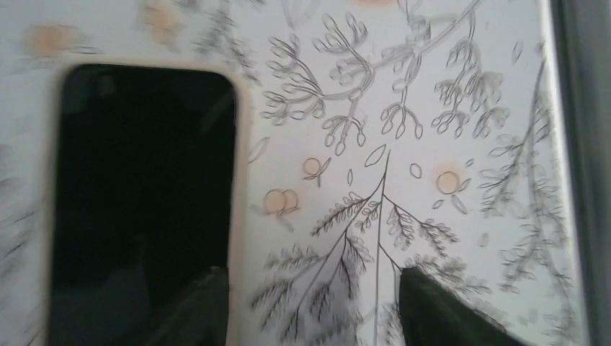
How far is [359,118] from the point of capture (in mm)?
125

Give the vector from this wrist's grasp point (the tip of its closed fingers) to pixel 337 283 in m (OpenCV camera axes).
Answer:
(0.011, 0.011, 0.033)

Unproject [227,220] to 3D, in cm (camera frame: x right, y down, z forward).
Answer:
(-3.3, 2.0, 12.8)

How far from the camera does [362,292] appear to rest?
12.8 cm

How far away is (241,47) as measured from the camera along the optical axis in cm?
12.5

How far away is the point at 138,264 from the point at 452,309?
0.394 ft

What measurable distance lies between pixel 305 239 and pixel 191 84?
3.08 inches

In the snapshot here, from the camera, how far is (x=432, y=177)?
125mm

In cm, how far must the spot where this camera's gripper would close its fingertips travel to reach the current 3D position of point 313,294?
3.7

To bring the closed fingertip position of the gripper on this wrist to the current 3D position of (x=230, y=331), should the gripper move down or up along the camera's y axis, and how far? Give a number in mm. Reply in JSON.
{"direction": "down", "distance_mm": 32}

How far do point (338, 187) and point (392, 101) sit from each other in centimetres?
4.0

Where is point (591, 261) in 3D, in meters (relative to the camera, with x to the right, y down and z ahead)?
(0.116, 0.036, 0.126)

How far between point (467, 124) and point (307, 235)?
0.078m

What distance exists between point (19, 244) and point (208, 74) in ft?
0.352

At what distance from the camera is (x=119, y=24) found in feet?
0.413

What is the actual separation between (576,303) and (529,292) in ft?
0.065

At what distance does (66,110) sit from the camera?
0.128m

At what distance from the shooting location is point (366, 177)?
0.413ft

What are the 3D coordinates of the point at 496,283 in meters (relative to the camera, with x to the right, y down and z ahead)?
(0.077, 0.046, 0.126)

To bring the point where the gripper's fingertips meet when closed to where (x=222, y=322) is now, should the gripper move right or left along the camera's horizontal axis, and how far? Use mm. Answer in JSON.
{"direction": "left", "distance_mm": 26}

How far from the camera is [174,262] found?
129 millimetres

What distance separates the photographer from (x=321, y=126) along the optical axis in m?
0.126
